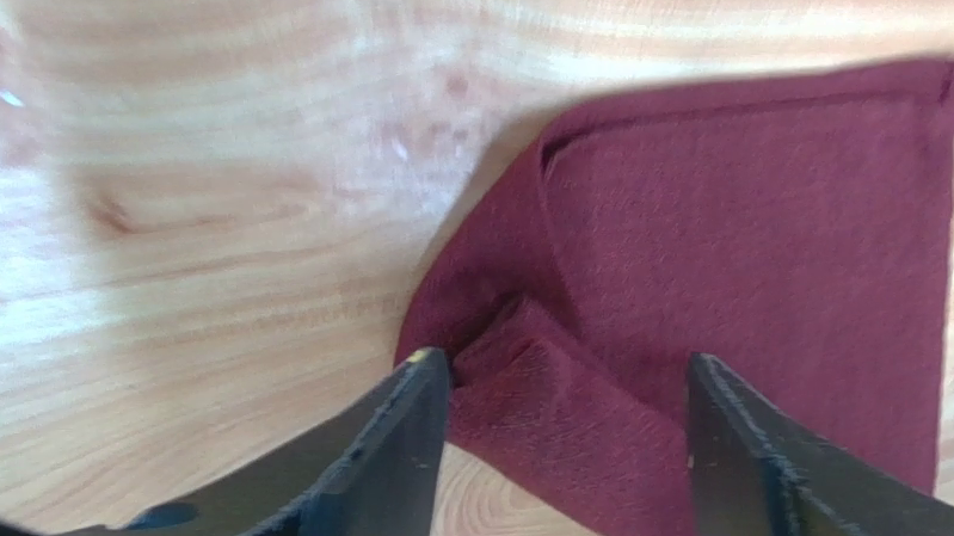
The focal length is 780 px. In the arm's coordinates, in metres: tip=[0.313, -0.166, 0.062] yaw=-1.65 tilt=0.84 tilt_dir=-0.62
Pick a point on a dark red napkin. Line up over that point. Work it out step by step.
Dark red napkin: at (715, 220)
Spot straight below the gripper: (469, 319)
Gap right in the picture ≈ 0.080 m
Gap up in the picture ≈ 0.020 m
Picture right, in the arm's axes = (cos(yaw), sin(yaw)) = (cos(-1.65), sin(-1.65)) = (-0.079, -0.997)
Picture up, in the arm's axes = (-sin(yaw), cos(yaw)) = (0.997, -0.079)
Move = gap right · picture right + gap up · picture up = 0.080 · (-0.079, -0.997) + 0.020 · (0.997, -0.079) = (0.014, -0.081) m
New position = tip + move = (0.313, -0.166) + (0.014, -0.081) = (0.327, -0.247) m
Length of the move = √(0.014² + (-0.081)²) = 0.082 m
Lined up before the move (within 0.02 m)? 0.082 ≥ 0.02, so no
